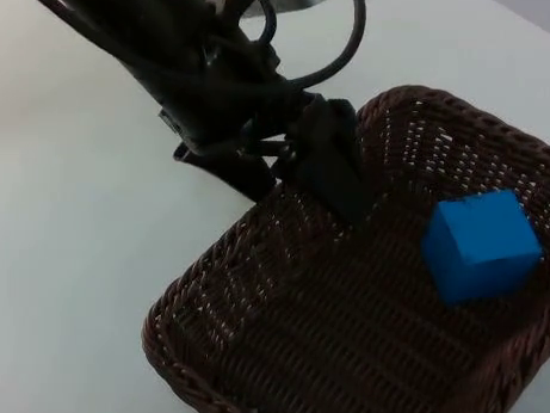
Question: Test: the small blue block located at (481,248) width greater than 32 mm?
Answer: yes

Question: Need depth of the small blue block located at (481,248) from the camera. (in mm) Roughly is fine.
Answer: It's roughly 450 mm from the lens.

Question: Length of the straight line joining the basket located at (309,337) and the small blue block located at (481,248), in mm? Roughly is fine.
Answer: I get 120 mm.

